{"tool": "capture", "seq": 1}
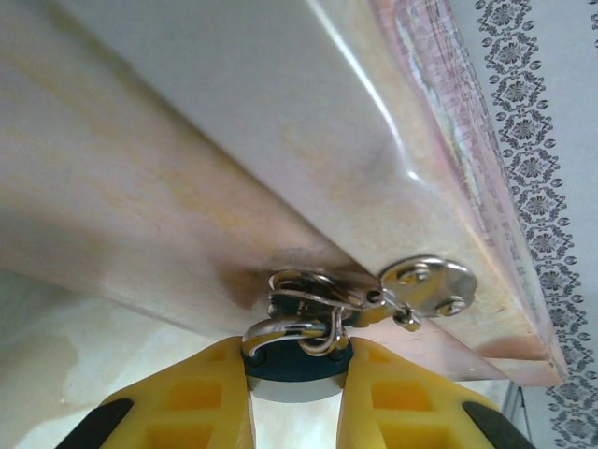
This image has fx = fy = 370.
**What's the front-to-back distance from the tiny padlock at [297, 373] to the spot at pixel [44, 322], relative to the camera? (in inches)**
approximately 1.0 inches

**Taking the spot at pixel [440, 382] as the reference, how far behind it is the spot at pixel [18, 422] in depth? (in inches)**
approximately 1.0 inches

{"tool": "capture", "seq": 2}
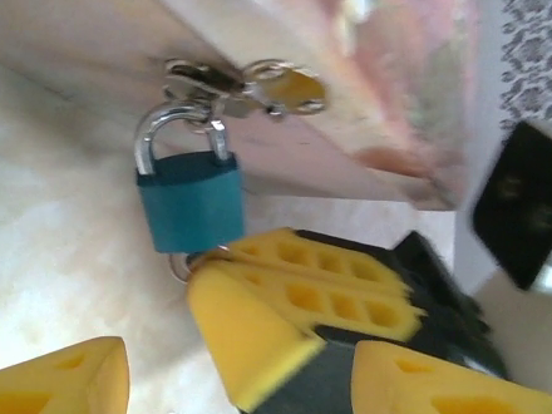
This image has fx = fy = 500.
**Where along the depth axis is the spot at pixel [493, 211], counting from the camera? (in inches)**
approximately 6.4 inches

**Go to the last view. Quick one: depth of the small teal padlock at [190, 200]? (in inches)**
approximately 4.5 inches

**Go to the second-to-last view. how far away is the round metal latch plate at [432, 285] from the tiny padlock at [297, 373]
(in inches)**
approximately 1.4 inches

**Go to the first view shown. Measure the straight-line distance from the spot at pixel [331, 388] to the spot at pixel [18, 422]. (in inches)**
approximately 3.3 inches

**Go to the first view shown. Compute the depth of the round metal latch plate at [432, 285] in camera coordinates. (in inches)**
approximately 2.4 inches

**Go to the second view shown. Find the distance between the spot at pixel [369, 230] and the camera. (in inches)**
approximately 13.9 inches

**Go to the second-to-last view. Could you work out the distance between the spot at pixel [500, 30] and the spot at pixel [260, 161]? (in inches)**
approximately 26.8 inches

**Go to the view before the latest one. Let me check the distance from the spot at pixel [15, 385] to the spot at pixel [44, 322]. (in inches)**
approximately 0.7 inches

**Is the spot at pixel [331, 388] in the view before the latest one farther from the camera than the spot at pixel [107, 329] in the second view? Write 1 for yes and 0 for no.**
0

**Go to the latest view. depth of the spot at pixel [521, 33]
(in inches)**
approximately 24.1 inches

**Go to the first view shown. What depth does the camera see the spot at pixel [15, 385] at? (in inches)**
approximately 3.8 inches

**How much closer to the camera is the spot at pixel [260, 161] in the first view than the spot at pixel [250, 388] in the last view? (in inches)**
3.5 inches

